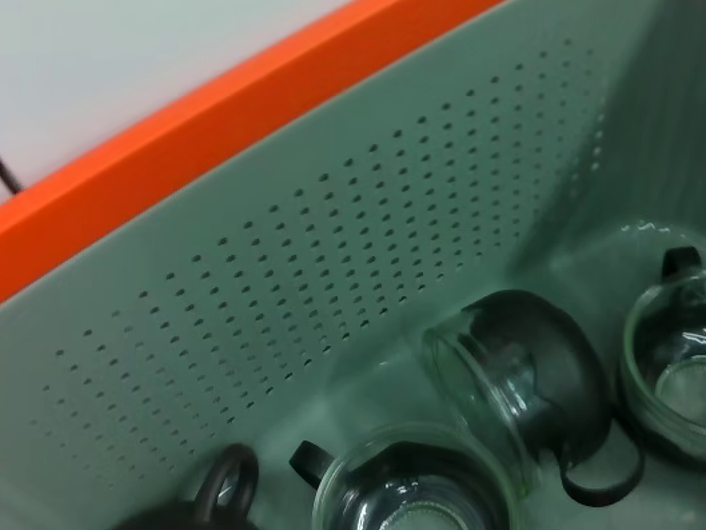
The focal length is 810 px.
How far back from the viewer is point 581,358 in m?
0.30

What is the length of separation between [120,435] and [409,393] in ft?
0.41

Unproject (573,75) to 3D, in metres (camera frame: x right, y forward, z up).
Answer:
(0.081, 0.300, 0.070)

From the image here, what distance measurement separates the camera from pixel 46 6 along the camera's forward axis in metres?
0.19

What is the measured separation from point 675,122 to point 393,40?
0.16 metres

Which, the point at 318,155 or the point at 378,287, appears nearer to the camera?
the point at 318,155

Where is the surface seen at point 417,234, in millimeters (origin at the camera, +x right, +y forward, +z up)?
(25, 319, 12)

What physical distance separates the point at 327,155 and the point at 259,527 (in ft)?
0.56

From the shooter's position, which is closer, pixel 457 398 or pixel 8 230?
pixel 8 230

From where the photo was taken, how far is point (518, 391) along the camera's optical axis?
300mm

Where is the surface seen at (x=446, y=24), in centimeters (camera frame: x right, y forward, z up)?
(2.8, 24.7, 7.3)

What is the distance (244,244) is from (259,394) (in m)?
0.09

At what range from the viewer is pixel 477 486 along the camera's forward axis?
32.2cm

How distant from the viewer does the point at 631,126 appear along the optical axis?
1.112 feet

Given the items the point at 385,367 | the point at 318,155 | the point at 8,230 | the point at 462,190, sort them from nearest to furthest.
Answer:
the point at 8,230
the point at 318,155
the point at 462,190
the point at 385,367

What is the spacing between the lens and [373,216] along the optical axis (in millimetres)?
295

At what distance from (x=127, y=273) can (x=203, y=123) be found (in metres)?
0.05

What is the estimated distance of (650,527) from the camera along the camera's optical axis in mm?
320

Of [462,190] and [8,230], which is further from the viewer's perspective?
[462,190]

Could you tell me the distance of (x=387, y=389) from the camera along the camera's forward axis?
1.197 ft

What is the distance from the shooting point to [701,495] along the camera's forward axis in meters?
0.32

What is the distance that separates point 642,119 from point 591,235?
0.221ft

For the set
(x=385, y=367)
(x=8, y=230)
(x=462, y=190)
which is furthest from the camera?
(x=385, y=367)
